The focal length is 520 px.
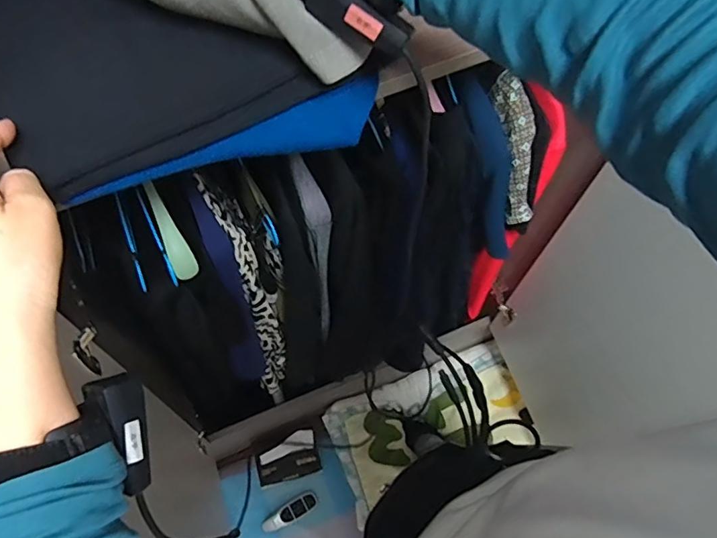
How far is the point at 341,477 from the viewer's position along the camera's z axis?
1.213 m

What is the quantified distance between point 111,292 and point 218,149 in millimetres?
375

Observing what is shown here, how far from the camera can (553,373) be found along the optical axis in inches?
43.00

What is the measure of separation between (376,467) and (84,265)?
0.799 meters

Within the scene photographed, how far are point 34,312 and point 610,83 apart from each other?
1.013 ft

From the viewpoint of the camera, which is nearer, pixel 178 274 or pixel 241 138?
pixel 241 138

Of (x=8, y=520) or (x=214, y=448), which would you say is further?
(x=214, y=448)

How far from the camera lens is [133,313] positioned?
2.340ft

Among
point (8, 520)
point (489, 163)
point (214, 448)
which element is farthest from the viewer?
point (214, 448)

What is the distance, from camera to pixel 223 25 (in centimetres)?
37.6

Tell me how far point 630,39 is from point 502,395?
1.142 m

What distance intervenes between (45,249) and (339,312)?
0.638m

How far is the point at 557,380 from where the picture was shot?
42.93 inches

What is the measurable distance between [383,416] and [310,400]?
0.192m

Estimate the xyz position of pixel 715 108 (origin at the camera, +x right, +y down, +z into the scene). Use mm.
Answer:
(139, -64, 225)

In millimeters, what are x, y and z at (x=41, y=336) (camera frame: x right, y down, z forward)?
(-166, 35, 254)

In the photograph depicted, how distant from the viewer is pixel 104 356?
0.551m

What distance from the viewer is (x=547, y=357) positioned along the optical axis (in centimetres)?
108.8

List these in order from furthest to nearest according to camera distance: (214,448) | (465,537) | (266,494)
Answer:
1. (266,494)
2. (214,448)
3. (465,537)

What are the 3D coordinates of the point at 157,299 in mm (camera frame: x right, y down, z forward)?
(-292, 44, 720)

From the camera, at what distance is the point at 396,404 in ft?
4.134

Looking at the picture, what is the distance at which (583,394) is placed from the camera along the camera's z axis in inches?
41.11
